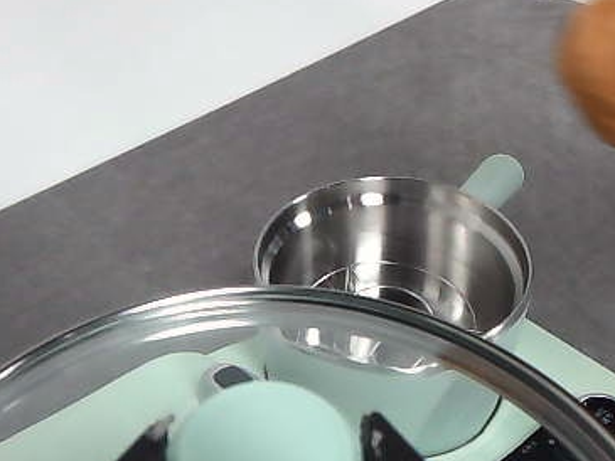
1. Please tell me the depth of the lid near 51,396 as seen from the camera. Use centimeters. Don't use digits.
Seventeen centimetres
2. depth of pixel 69,270
Use centimeters. Don't use digits.
Sixty-five centimetres
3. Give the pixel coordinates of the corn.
Can't see any corn
